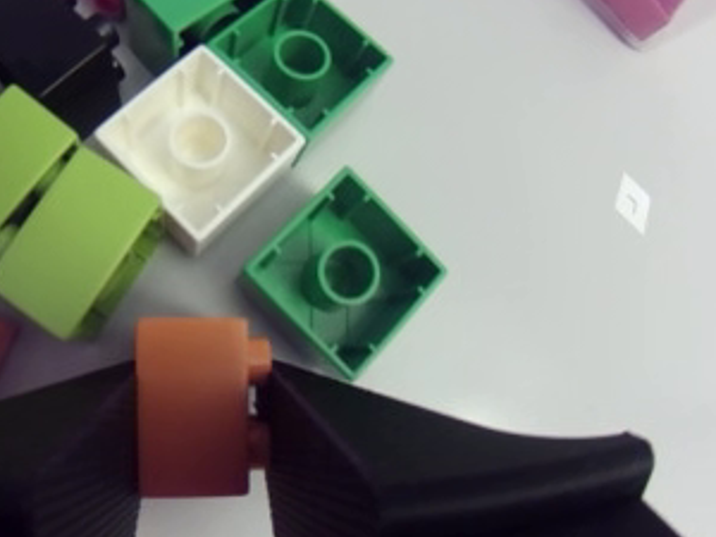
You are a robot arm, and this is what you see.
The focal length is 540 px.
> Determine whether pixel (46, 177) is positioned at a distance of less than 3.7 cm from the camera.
no
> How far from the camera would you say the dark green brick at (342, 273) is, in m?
0.117
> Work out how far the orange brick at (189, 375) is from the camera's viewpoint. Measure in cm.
8.6
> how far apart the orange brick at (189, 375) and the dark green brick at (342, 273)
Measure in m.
0.043
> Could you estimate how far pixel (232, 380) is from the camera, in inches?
3.5
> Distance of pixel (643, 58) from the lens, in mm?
189
